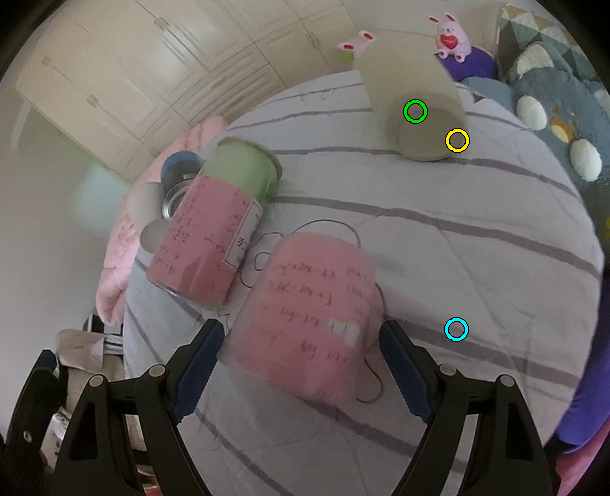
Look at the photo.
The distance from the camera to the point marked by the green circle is 10.8 cm.
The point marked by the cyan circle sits 9.7 cm from the camera.
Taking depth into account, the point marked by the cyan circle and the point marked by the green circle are 12.6 cm apart.
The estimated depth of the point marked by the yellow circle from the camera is 11.8 cm.
